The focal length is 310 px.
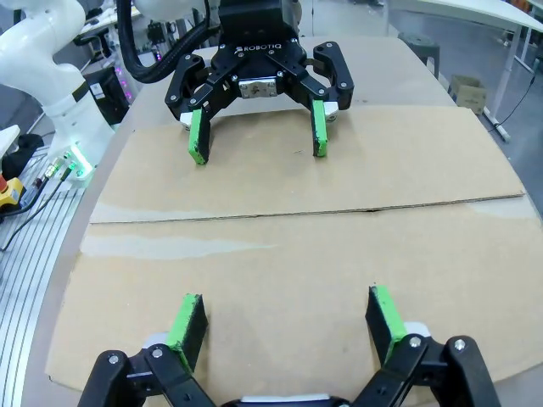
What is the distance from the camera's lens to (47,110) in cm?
49.7

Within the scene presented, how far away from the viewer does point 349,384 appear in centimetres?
12.3

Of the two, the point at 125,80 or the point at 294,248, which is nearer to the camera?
the point at 294,248

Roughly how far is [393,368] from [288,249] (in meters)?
0.100

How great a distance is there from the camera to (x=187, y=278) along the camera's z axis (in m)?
0.166

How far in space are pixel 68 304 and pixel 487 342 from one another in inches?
9.60

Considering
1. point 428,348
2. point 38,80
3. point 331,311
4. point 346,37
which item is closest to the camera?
point 428,348

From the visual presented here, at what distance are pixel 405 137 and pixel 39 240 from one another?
700 mm

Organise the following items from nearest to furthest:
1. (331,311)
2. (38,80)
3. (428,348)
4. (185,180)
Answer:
1. (428,348)
2. (331,311)
3. (185,180)
4. (38,80)

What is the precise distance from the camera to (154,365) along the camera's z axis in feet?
0.280

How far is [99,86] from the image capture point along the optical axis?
1.639 meters

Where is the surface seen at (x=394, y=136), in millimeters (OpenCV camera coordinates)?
(96, -59, 231)

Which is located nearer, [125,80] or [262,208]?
[262,208]

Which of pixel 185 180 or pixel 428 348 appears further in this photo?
pixel 185 180

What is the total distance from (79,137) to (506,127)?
249.7 centimetres

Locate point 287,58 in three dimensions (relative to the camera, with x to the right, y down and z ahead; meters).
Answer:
(0.010, -0.130, 0.242)

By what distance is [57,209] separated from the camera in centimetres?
58.3

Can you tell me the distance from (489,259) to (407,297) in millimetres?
64

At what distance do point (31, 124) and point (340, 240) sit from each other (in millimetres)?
3408

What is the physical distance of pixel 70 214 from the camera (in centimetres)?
56.5

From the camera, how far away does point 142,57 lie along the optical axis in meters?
1.867

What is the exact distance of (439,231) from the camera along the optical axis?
6.85 inches

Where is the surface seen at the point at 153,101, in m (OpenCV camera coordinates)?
(-0.235, -0.208, 0.535)
